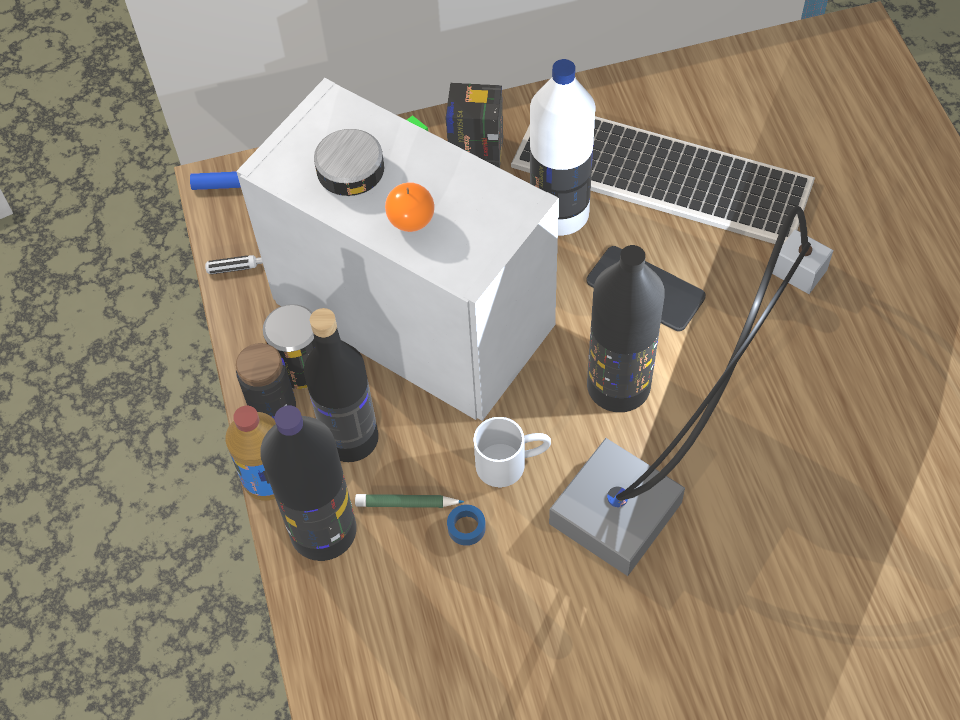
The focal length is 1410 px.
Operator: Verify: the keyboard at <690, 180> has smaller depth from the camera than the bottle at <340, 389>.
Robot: no
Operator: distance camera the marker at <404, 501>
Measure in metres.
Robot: approximately 1.85 m
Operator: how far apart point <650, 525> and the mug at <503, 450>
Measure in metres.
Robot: approximately 0.23 m
